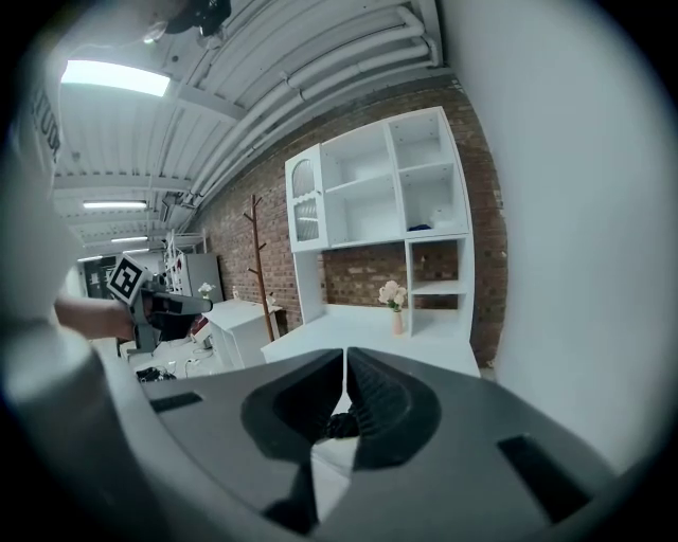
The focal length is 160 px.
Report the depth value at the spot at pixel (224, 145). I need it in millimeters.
1214 mm
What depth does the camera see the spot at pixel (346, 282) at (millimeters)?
1236 mm
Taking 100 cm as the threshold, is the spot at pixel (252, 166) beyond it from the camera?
yes
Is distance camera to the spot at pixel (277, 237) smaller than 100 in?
yes
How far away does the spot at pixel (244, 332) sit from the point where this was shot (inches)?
47.3 in
